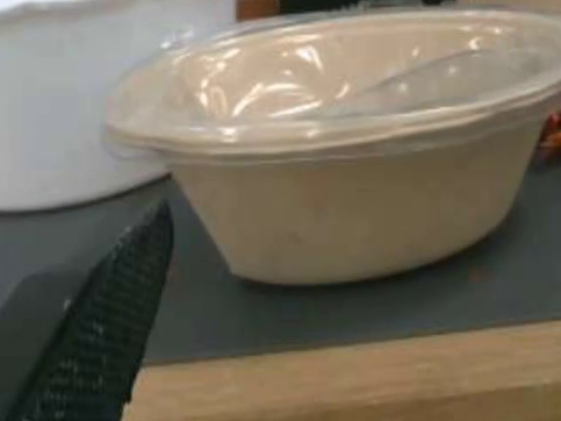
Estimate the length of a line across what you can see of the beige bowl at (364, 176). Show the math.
Physical size ≈ 12.8 cm
Opposite edges: (343, 12), (377, 276)
Apparent size = sqrt((377 - 343)^2 + (276 - 12)^2) = 266 px
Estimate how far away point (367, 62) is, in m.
0.298
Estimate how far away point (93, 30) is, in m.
0.283
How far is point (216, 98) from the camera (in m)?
0.271
